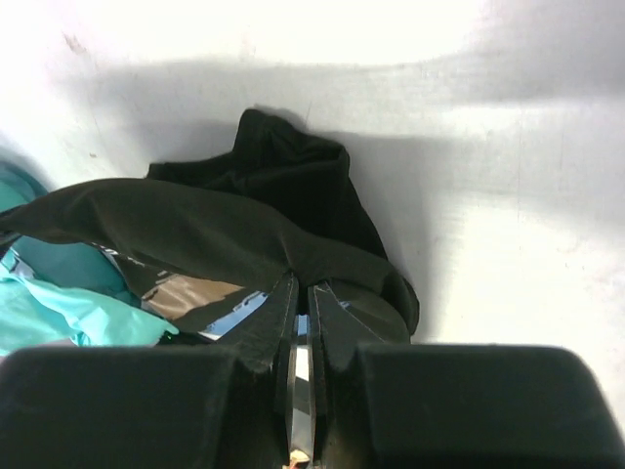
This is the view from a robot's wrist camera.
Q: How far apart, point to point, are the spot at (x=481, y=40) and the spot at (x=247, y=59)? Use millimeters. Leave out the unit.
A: 113
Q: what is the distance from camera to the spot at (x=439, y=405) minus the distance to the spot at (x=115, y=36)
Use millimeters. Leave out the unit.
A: -204
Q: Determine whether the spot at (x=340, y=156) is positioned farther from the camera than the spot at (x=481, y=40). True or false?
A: true
